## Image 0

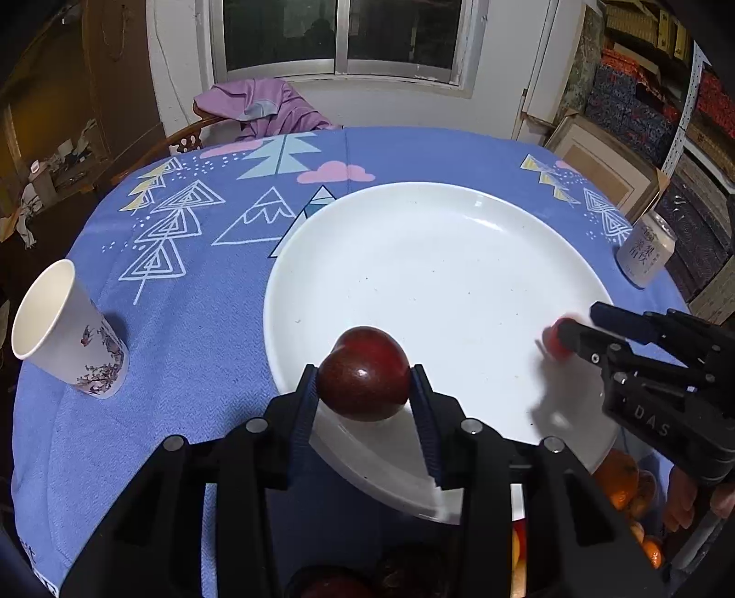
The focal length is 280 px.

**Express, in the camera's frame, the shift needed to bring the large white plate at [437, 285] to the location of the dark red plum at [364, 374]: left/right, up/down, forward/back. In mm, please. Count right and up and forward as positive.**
[-53, -39, -95]

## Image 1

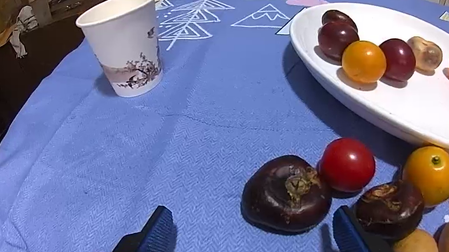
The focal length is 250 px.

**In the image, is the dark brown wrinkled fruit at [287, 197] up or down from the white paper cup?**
down

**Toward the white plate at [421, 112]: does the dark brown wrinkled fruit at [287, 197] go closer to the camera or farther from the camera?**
farther

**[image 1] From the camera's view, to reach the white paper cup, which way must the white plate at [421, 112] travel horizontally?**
left

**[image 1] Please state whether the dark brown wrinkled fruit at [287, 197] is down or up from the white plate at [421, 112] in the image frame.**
down

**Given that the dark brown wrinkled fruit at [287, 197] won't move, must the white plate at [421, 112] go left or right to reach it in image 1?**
left

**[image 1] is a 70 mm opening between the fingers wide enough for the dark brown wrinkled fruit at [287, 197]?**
yes

